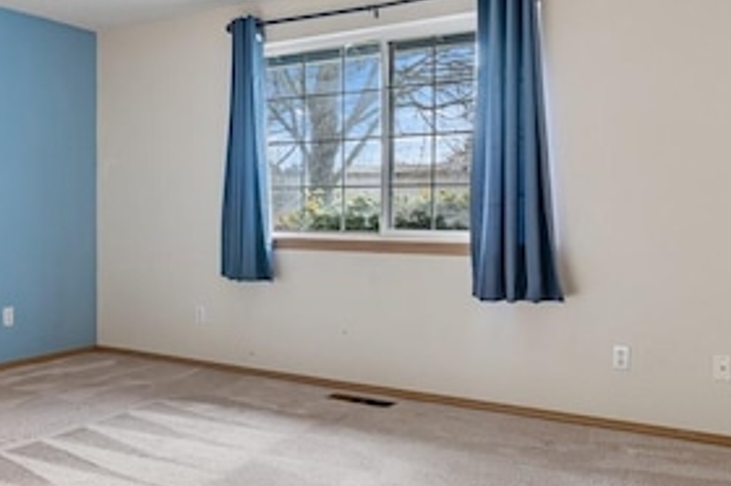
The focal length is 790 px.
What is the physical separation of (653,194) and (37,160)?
3.67 m

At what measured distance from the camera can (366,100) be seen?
14.8 ft

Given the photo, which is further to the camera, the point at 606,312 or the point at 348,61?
the point at 348,61

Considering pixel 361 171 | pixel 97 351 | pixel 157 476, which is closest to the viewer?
pixel 157 476

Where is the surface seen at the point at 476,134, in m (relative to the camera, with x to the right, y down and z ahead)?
(0.53, -0.54, 3.98)

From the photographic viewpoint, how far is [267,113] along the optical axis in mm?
4785

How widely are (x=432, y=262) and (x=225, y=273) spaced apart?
129 centimetres

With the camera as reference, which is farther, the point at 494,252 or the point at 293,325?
the point at 293,325

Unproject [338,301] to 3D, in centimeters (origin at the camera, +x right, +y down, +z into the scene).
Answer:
(-17, 33, 456)

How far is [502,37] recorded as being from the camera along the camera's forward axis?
3.89m

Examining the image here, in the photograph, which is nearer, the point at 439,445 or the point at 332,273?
the point at 439,445

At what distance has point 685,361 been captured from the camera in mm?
3694

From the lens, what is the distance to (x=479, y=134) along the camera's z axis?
3.96 meters

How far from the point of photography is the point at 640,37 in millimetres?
3711

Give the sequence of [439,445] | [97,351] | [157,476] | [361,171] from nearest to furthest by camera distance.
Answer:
1. [157,476]
2. [439,445]
3. [361,171]
4. [97,351]

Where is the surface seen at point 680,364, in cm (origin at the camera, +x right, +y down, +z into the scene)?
(137, 53, 370)

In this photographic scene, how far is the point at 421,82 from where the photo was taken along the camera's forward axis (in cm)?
436

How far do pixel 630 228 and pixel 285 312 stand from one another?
78.8 inches

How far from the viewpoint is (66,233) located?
5192 mm

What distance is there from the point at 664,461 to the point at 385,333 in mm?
1568

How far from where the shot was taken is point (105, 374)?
468cm

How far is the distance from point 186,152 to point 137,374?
145 cm

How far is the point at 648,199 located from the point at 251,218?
2.14 m
